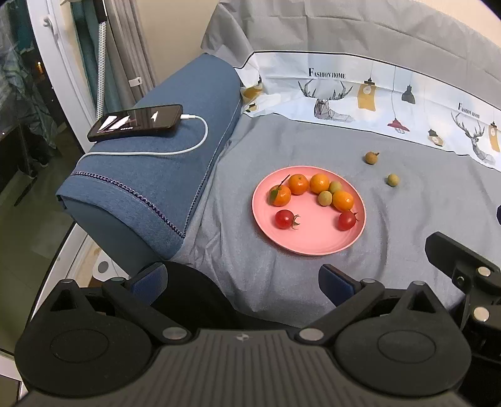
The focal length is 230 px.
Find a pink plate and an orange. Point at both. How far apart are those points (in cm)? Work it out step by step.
Pink plate: at (317, 236), depth ≈ 36.6 cm
Orange: at (298, 182), depth ≈ 41.3 cm
Difference across the image ≈ 9.5 cm
Depth difference = 41.3 - 36.6 = 4.7 cm
Total distance = √(difference across the image² + depth difference²) = √(9.5² + 4.7²) = 10.6 cm
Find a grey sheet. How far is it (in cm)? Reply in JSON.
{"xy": [437, 198], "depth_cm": 39.2}
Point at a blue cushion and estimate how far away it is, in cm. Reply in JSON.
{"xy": [152, 194], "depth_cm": 28.2}
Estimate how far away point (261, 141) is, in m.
0.539
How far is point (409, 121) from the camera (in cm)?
57.5
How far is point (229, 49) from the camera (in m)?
0.607
